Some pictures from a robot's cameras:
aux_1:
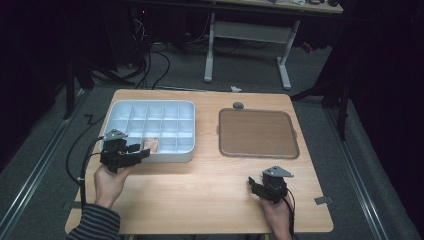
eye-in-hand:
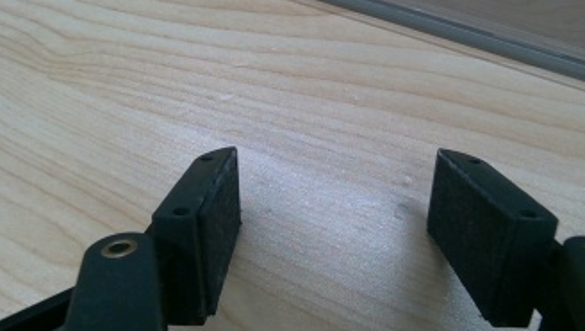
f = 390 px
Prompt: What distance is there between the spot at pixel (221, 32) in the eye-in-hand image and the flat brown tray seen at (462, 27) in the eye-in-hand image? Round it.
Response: ~0.09 m

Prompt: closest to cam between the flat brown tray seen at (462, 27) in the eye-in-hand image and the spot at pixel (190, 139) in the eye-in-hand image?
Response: the spot at pixel (190, 139) in the eye-in-hand image

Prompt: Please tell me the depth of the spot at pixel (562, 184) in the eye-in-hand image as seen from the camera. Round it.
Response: ~0.11 m

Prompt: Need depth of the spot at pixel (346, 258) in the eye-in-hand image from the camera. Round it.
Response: ~0.10 m

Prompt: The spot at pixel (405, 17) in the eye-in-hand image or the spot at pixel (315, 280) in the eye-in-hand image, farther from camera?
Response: the spot at pixel (405, 17) in the eye-in-hand image

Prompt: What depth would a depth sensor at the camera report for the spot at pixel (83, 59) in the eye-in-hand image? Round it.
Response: ~0.14 m

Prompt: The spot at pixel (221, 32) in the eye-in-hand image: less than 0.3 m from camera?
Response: yes

